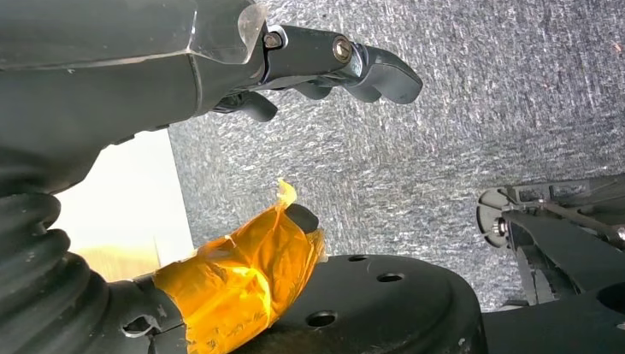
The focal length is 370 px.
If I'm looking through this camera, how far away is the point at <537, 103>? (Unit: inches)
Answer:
approx. 22.0 inches
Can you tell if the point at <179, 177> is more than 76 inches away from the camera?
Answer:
no
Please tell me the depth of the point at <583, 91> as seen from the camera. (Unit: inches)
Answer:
approx. 20.2 inches
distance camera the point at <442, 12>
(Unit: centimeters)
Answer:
approx. 63.1 centimeters
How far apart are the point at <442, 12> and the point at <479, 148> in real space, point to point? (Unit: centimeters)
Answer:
approx. 24.1 centimeters
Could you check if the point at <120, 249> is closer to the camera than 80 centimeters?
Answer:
no
